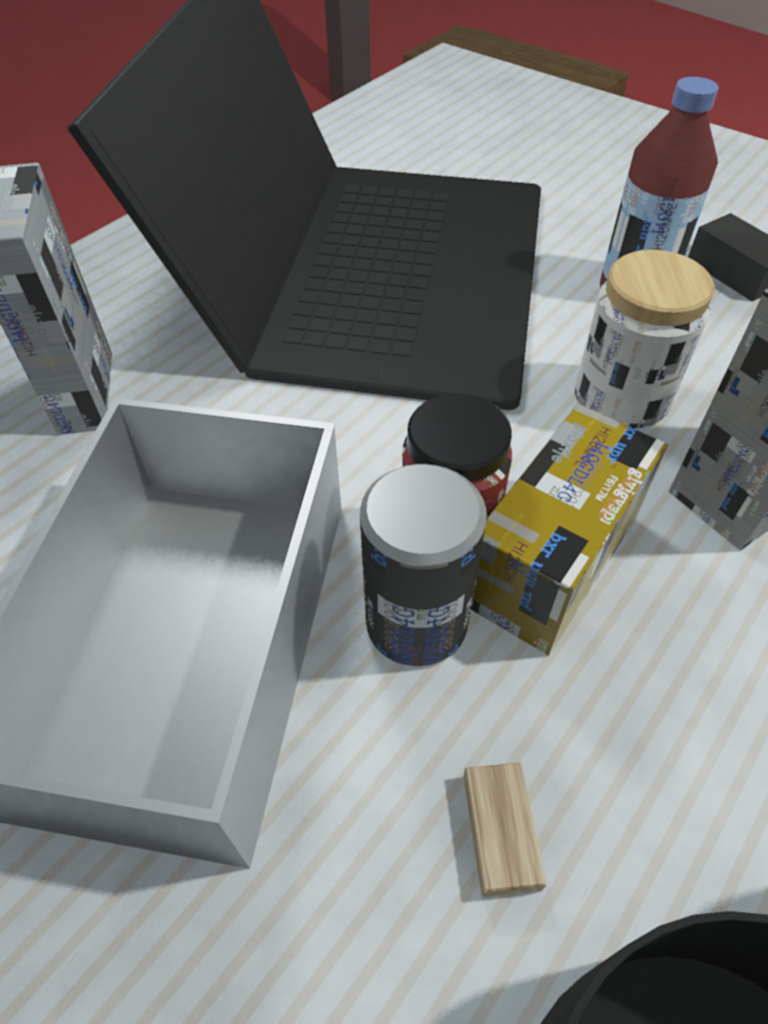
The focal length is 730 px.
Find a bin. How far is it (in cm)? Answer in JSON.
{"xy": [166, 629], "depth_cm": 46.9}
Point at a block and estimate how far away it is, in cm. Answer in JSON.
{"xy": [503, 830], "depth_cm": 38.1}
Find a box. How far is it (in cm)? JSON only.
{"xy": [562, 525], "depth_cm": 42.2}
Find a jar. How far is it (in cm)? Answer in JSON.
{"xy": [643, 336], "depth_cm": 50.3}
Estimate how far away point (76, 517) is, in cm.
43.9
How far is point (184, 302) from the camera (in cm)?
68.2
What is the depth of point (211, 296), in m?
0.572
